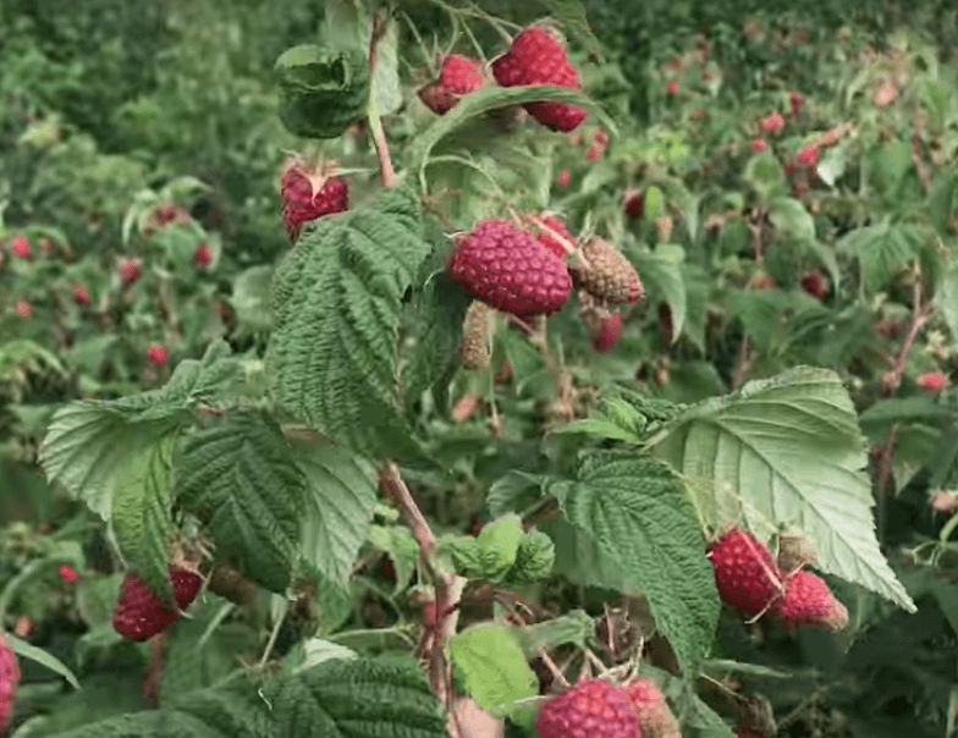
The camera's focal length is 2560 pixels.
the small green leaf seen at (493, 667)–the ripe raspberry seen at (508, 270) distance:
92 mm
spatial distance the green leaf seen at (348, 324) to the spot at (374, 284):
11 mm
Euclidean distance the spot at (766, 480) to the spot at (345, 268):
128 mm
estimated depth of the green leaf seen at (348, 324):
571 mm
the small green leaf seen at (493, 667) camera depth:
583 mm
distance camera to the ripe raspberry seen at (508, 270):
595 mm
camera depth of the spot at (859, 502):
631 mm
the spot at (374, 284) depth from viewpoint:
572 mm
